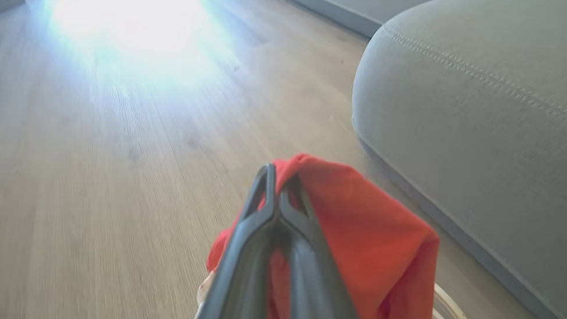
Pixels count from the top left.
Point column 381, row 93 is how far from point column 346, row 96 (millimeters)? ~413 mm
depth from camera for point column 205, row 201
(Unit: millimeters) ~678 mm
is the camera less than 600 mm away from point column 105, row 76 no
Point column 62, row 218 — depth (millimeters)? ~696 mm
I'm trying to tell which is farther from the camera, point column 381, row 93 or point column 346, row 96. point column 346, row 96
